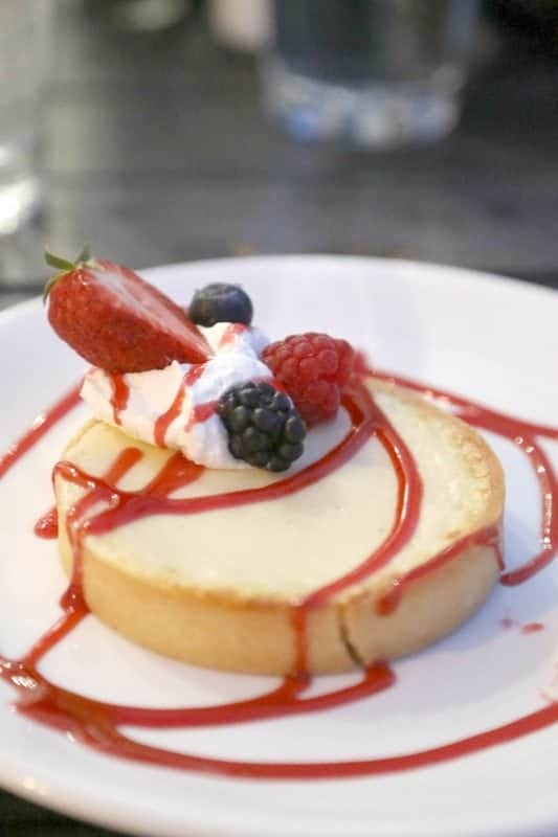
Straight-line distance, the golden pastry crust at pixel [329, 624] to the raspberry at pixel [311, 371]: 2.6 in.
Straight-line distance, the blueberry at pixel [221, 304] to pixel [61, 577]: 3.1 in.
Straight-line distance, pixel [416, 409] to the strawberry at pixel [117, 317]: 3.2 in.
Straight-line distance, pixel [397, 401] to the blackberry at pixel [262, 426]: 2.4 in.
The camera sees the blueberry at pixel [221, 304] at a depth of 17.8 in.
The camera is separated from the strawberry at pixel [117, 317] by 16.8 in.
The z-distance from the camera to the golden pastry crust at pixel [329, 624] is 15.5 in.
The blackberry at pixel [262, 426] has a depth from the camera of 16.3 in.
